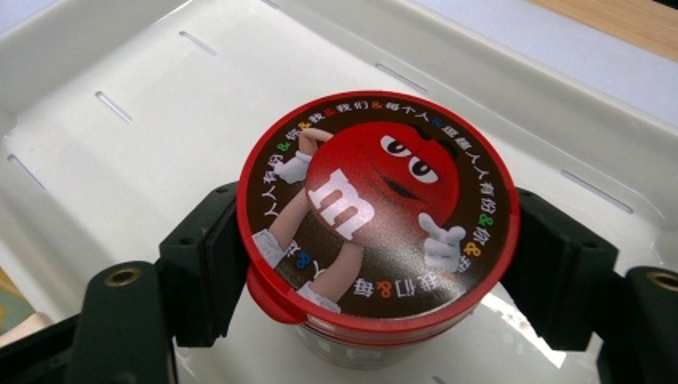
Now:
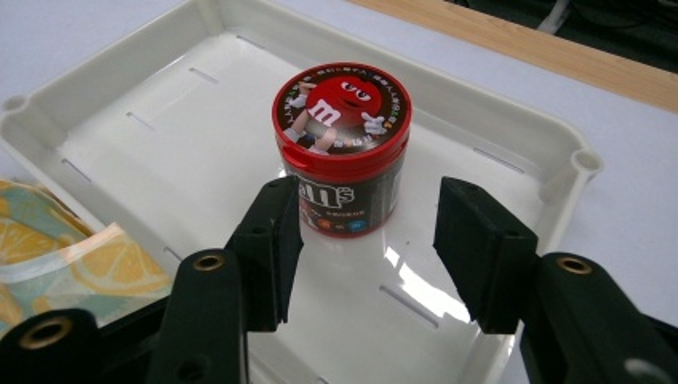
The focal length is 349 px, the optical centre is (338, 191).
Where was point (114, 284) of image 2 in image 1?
out of view
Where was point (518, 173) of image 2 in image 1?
[625, 213]
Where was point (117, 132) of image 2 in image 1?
[82, 118]
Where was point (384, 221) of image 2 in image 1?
hidden
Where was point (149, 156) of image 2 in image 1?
[122, 155]
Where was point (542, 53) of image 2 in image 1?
[646, 29]
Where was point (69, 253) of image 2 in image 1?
out of view
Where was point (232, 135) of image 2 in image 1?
[232, 131]
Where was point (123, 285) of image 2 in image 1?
out of view
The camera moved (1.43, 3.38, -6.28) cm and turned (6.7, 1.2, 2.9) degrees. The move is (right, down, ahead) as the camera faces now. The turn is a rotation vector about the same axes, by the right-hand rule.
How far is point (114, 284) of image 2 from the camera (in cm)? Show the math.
Match in image 1: out of view, so can't triangulate
Estimated depth ≈ 13.7 cm
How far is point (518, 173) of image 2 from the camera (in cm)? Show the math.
Match in image 1: (625, 213)
Lens distortion: small
With the camera's turn undone = (625, 213) rotated by (-6.7, -1.2, -2.9) degrees = (618, 239)
Disparity in x = 618 - 518 = 100 px
Pixels from centre = 618 - 338 = 280 px
Depth = (focal length * move right - pixels from centre * move ahead) / disparity = (349 * 1.43 - 280 * (-6.28)) / 100 = (499.07 - (-1758.4)) / 100 = 2257.47 / 100 = 22.6 cm
